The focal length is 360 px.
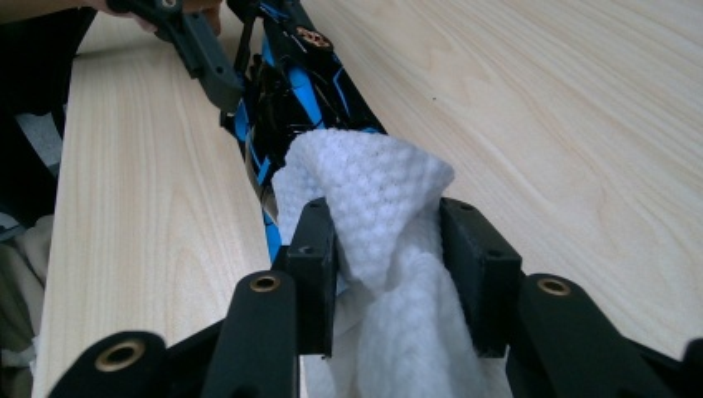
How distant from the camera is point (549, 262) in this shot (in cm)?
14.3

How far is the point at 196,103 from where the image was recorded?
9.54 inches

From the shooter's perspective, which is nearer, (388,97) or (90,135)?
(388,97)

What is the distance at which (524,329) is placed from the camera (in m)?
0.06

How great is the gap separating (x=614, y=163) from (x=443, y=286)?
0.14 m

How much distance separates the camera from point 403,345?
0.07m

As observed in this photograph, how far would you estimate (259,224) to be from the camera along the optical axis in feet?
0.58

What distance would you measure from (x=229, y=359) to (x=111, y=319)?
0.14m

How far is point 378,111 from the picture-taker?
21.0 centimetres

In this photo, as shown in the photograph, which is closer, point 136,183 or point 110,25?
point 136,183

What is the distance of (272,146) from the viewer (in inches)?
6.12

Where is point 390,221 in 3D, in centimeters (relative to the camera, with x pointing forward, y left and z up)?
(8.7, -0.9, -0.5)

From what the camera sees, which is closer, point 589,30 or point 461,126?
point 461,126

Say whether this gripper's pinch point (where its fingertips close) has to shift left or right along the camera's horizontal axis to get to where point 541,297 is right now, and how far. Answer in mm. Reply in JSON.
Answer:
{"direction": "right", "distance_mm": 25}

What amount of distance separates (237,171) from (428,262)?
14.5 centimetres

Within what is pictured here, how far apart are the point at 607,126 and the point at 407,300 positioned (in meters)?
0.16

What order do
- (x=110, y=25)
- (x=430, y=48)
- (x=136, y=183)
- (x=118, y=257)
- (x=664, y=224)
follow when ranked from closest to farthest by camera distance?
(x=664, y=224), (x=118, y=257), (x=136, y=183), (x=430, y=48), (x=110, y=25)

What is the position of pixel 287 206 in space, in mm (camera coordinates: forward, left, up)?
(121, 21, -3)

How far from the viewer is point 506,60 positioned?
0.22m

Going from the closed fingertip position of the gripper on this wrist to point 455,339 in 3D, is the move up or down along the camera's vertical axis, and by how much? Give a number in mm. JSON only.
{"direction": "down", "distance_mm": 22}

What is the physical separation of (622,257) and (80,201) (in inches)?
10.60

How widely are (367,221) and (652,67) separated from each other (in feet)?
0.69

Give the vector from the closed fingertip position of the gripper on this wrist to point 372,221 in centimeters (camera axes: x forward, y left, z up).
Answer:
(-2.5, 0.4, 0.1)

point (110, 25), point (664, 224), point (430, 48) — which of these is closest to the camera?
point (664, 224)

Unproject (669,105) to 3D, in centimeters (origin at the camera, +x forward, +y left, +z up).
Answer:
(17.9, -15.9, 4.7)

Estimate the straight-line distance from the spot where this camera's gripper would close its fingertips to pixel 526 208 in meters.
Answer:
0.08

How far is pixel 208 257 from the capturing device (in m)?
0.17
